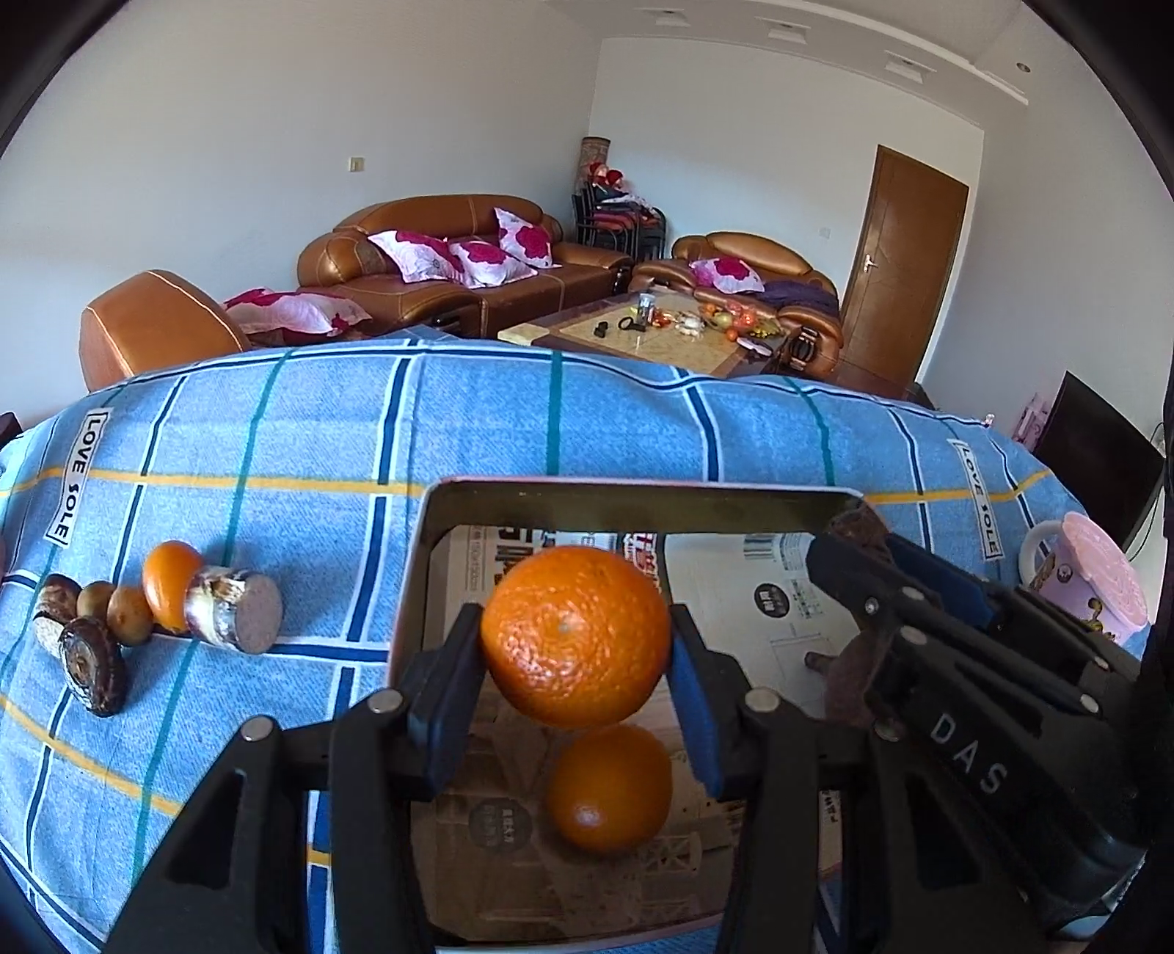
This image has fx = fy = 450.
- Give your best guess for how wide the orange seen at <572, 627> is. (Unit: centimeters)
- 4.3 cm
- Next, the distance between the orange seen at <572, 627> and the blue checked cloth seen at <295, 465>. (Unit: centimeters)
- 17.2 cm
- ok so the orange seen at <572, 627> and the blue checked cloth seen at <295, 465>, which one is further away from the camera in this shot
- the blue checked cloth
